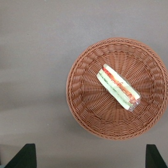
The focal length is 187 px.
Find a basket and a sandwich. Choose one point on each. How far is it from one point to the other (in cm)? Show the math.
Basket: at (90, 109), depth ≈ 57.3 cm
Sandwich: at (118, 87), depth ≈ 48.1 cm
Gap in the image plane ≈ 10.3 cm
Depth gap = 57.3 − 48.1 = 9.2 cm
Total distance = √(gap in the image plane² + depth gap²) = √(10.3² + 9.2²) = 13.8 cm
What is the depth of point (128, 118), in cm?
58.0
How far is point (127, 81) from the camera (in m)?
0.501
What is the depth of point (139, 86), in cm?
56.7
